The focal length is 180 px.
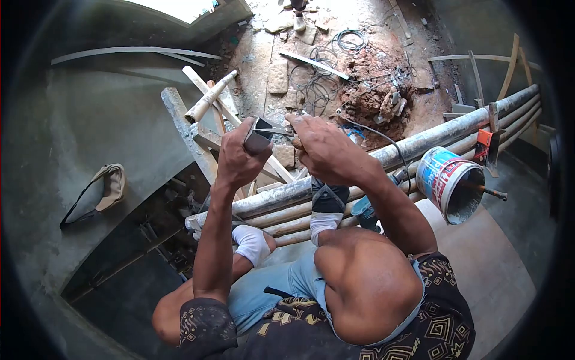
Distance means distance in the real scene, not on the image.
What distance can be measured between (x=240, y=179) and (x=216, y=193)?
0.051 m

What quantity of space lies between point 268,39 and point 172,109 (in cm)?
146.8

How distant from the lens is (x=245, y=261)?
489 mm

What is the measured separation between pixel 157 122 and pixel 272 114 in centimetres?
118.7

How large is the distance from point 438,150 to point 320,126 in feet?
1.467

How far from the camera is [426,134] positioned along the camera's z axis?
17.17 inches

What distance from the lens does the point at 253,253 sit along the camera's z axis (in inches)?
20.61

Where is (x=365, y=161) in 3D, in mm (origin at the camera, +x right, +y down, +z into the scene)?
(124, -22, 250)

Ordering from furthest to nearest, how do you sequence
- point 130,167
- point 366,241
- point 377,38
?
point 377,38, point 130,167, point 366,241

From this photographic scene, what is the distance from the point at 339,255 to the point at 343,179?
112mm

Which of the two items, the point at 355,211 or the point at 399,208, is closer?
the point at 399,208

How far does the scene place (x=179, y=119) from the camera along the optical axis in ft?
1.944

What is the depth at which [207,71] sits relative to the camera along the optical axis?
1627 mm

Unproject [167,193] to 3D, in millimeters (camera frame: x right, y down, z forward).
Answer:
(-1684, 254, 2341)

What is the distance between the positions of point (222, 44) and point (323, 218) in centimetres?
197.0

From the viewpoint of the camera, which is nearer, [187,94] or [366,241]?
[366,241]

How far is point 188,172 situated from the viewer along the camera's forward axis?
7.693 ft

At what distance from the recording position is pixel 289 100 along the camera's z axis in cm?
176.6

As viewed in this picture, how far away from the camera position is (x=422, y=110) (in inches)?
62.28

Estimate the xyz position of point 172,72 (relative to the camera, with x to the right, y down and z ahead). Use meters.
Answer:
(-0.943, -0.896, 1.200)

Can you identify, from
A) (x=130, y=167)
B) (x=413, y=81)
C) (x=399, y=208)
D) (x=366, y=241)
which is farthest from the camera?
(x=413, y=81)

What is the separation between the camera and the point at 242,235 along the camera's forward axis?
56.2cm
